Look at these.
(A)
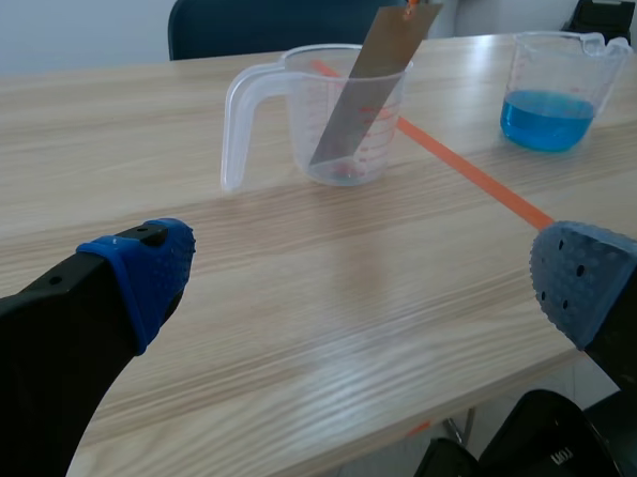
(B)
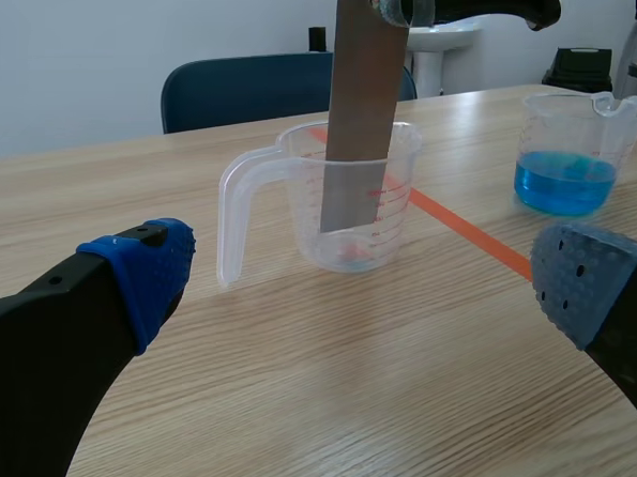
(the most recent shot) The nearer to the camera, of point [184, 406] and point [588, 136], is point [184, 406].
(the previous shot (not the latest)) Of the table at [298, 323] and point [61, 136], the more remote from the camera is point [61, 136].
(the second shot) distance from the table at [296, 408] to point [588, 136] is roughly 296 mm
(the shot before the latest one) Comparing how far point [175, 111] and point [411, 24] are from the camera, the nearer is point [411, 24].
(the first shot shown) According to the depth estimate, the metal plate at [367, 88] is 269 mm from the camera.
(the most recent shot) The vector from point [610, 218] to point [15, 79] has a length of 1442 mm.
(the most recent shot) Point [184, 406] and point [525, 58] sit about 2692 mm from each other.
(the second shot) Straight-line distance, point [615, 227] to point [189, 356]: 343 mm.
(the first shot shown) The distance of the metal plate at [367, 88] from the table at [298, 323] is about 155 mm.
